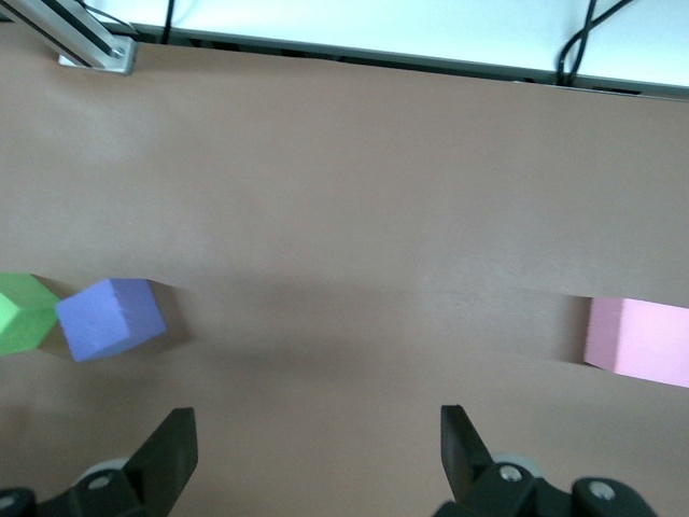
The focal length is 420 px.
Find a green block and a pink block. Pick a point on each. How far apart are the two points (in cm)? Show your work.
Green block: pixel (27, 302), depth ≈ 40.1 cm
Pink block: pixel (637, 338), depth ≈ 32.5 cm
Offset in the image plane ≈ 54.1 cm
Depth offset = 40.1 - 32.5 = 7.6 cm
Total distance = √(offset in the image plane² + depth offset²) = √(54.1² + 7.6²) = 54.6 cm
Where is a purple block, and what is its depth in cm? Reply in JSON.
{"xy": [113, 317], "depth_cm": 37.3}
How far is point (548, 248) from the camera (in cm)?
39.2
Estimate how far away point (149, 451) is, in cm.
11.8
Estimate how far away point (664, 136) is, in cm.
38.7
